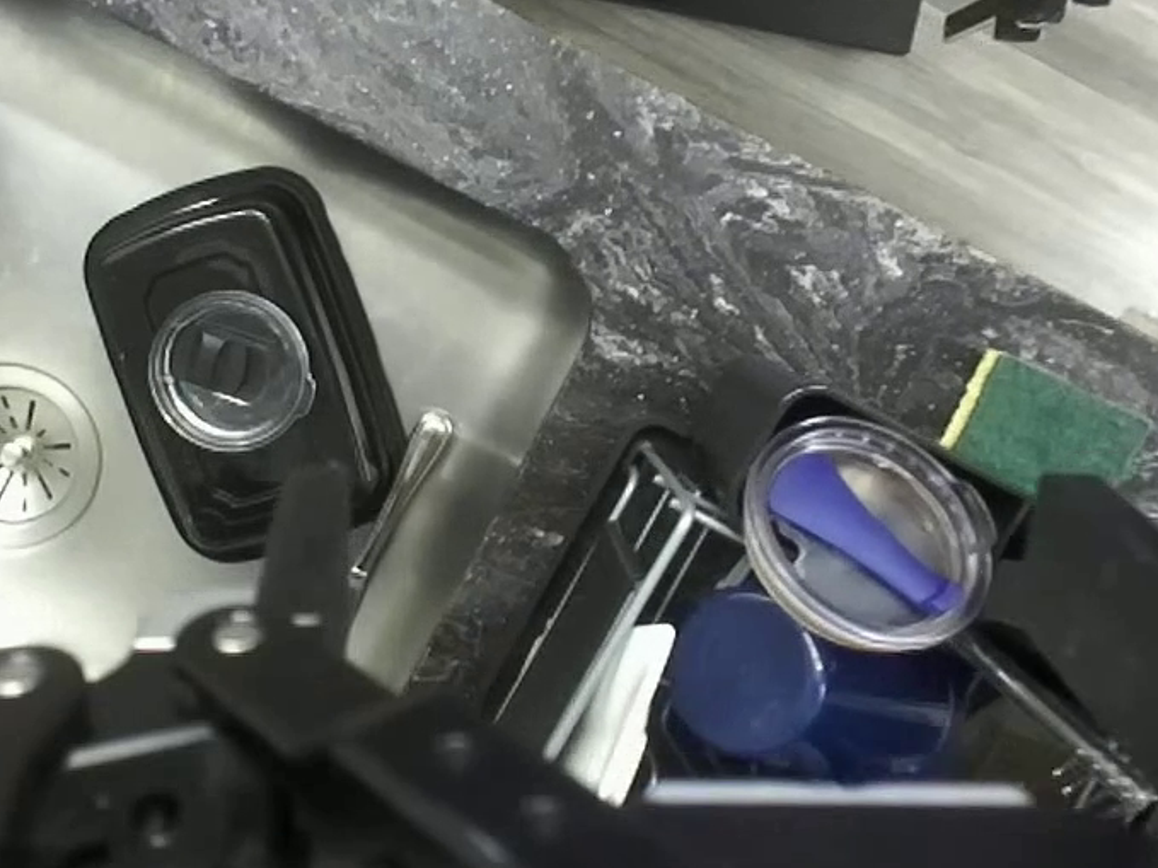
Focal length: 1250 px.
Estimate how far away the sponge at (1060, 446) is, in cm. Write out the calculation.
Real size ~ 8.9 cm
Opposite edges: (952, 393), (1125, 478)
Size in the image = sqrt((1125 - 952)**2 + (478 - 393)**2) = 193 px
Depth = focal length * real size / size in the image = 1250 * 8.9 / 193 = 57.6 cm
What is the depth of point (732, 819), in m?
0.093
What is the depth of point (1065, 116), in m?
1.473
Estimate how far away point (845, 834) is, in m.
0.092
